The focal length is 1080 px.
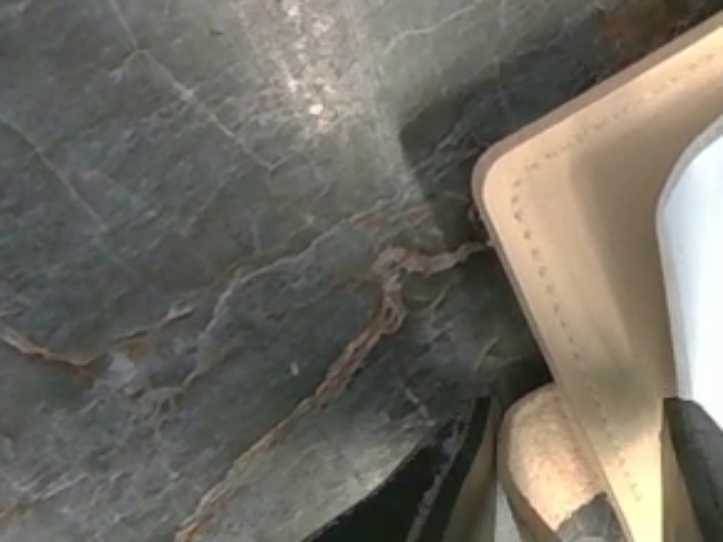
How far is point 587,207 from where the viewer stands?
0.14 meters

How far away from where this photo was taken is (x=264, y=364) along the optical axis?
5.45 inches

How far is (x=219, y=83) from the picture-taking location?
0.406 feet

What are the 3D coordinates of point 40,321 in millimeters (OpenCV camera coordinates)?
(-34, 6, 127)

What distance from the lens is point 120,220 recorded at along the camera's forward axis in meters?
0.13

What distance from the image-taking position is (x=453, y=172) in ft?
0.45

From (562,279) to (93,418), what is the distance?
0.192ft

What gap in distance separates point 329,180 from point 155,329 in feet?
0.09

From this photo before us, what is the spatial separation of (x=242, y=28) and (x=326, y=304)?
3.5cm

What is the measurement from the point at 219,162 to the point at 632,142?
0.165 ft

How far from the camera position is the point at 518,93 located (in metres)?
0.14

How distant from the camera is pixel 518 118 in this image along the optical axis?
13.8 centimetres

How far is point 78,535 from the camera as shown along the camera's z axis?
0.14 metres

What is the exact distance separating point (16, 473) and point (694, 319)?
0.09 meters

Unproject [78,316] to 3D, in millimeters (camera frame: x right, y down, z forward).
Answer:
(-30, 5, 128)

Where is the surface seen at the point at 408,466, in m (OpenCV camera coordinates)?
(0.005, 0.021, 0.117)

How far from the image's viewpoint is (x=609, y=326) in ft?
0.47

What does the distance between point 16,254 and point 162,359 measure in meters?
0.02
